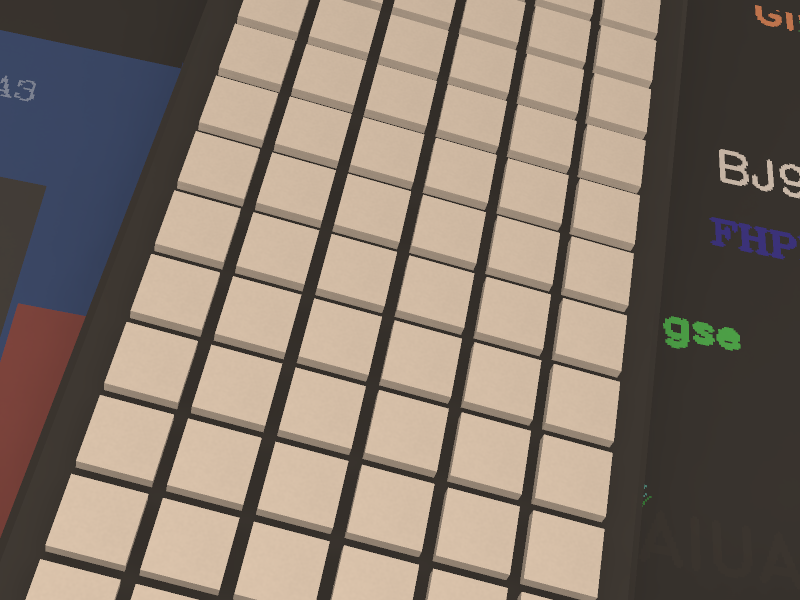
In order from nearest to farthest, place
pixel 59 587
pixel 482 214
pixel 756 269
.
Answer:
pixel 59 587, pixel 482 214, pixel 756 269

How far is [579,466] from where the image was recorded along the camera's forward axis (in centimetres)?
30.5

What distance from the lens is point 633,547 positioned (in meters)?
0.300

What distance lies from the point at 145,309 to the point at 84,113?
0.073 m

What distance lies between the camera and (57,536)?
0.272 m

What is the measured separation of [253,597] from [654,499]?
103 mm

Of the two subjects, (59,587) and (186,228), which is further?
(186,228)

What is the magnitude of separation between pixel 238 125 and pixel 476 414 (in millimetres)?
93

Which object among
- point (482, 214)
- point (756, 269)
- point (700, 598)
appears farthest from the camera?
point (756, 269)

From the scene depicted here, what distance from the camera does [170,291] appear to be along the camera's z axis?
0.308 meters

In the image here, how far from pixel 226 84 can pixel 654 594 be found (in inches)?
6.28

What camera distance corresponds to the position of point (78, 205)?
0.336m

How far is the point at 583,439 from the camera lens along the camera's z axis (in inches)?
12.28

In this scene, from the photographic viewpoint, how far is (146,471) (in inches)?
11.14

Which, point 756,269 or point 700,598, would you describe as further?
point 756,269

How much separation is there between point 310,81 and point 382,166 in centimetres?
3.1

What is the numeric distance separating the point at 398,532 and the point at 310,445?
0.027 metres

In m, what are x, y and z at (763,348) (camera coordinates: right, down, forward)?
(0.093, 0.012, 0.355)

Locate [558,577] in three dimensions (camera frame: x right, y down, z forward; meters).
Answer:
(0.033, 0.058, 0.289)

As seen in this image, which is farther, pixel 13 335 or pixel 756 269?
pixel 756 269

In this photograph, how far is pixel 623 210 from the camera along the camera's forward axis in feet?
1.143

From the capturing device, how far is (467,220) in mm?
336

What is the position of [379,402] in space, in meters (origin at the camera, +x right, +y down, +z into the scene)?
(-0.004, 0.022, 0.303)
